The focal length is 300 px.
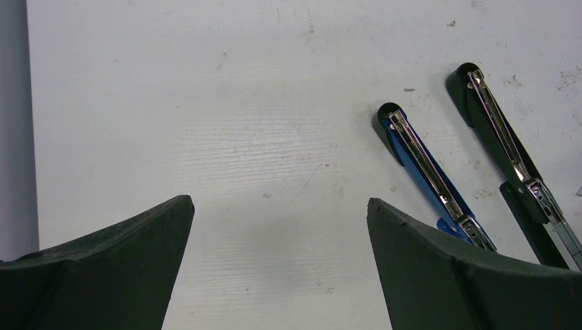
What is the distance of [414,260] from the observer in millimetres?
93

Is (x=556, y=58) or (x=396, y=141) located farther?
(x=556, y=58)

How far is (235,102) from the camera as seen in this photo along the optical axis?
312 mm

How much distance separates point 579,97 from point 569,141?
0.053 metres

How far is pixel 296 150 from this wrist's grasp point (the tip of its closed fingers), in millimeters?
170

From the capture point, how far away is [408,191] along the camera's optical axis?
0.321 meters

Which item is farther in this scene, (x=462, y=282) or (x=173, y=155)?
(x=173, y=155)

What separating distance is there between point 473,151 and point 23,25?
49.3 cm

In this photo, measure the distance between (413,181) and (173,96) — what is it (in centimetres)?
27.1

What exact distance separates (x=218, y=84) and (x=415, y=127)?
0.218 m

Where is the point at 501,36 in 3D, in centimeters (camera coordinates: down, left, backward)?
(-15.1, -24.4, -33.7)

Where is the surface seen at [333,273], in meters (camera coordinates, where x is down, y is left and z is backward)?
(0.111, -0.047, -0.312)

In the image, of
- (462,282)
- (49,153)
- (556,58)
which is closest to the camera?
(462,282)

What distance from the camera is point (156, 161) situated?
30.4 cm

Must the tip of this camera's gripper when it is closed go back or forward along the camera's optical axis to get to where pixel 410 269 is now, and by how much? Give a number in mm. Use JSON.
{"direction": "back", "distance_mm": 54}

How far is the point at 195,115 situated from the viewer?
30.9cm

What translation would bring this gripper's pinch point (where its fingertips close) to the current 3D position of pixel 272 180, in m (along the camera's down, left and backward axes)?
(-0.005, 0.013, -0.162)

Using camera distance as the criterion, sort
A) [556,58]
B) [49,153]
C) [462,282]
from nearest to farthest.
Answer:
[462,282] → [49,153] → [556,58]

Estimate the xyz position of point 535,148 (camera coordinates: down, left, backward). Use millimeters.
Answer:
(-23, -281, -334)

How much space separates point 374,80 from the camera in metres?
0.324

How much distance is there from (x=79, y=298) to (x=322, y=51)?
1.012 ft

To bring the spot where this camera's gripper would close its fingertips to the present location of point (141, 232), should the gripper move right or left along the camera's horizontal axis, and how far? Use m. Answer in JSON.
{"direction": "left", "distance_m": 0.044}

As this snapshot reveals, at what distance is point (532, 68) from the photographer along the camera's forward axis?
338mm

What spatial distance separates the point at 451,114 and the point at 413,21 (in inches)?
4.42

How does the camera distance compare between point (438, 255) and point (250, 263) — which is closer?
point (438, 255)

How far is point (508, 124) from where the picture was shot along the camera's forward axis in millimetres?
302

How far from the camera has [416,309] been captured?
0.300 ft
